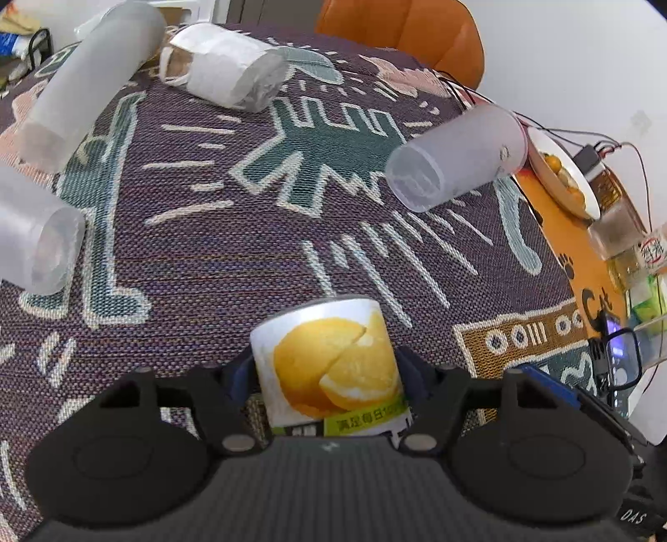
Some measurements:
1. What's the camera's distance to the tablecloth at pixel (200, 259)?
17.1 centimetres
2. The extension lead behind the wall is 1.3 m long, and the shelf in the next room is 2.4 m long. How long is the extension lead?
1.3 m
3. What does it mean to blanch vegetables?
Boil briefly, then cool in ice water
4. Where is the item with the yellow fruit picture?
It is between the black gripper's fingers, above the patterned cloth.
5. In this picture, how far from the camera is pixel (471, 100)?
40.8 centimetres
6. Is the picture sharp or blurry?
Mostly sharp
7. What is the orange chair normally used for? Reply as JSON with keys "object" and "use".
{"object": "orange chair", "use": "sitting"}
